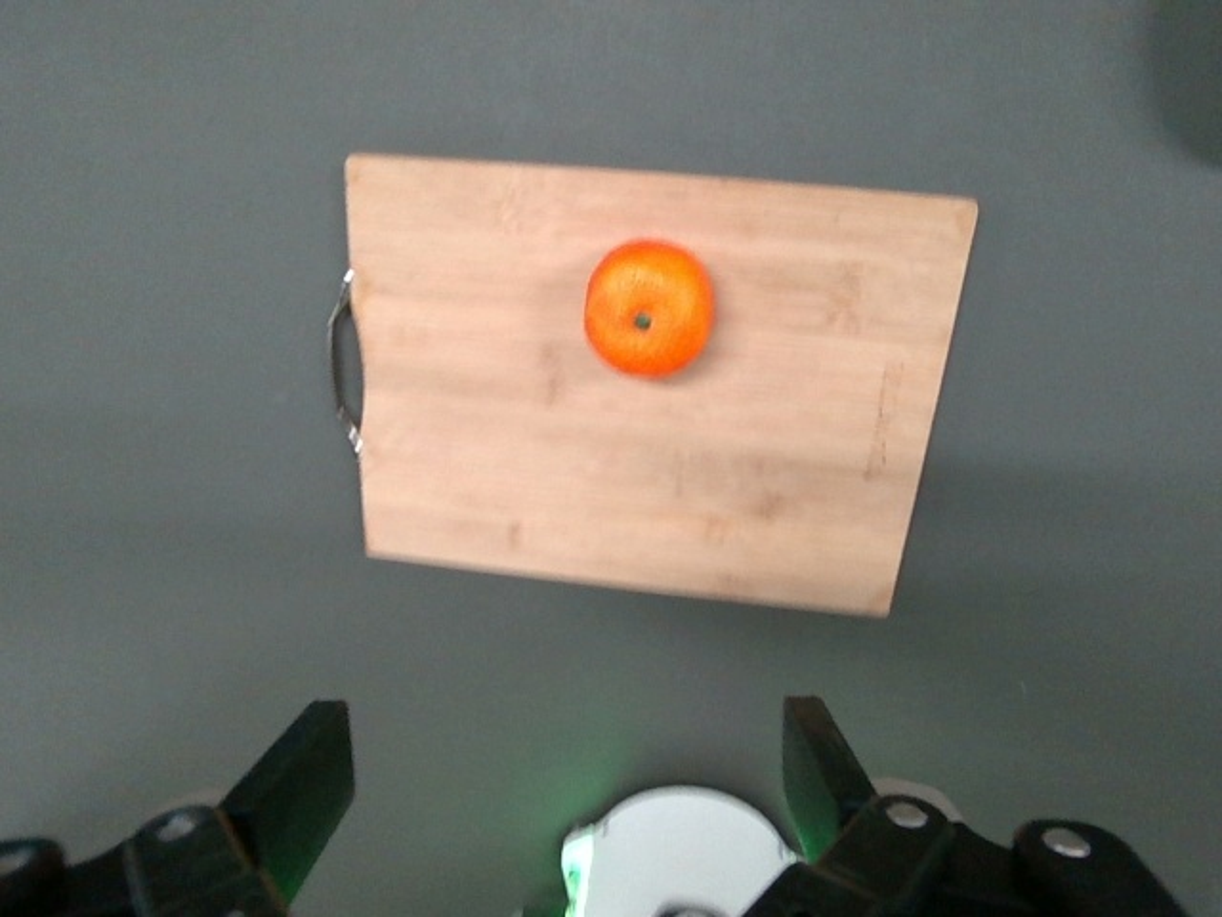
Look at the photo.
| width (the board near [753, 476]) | 324 millimeters |
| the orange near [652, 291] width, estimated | 62 millimeters |
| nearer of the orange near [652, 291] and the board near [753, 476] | the orange |
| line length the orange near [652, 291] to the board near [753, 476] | 133 millimeters |
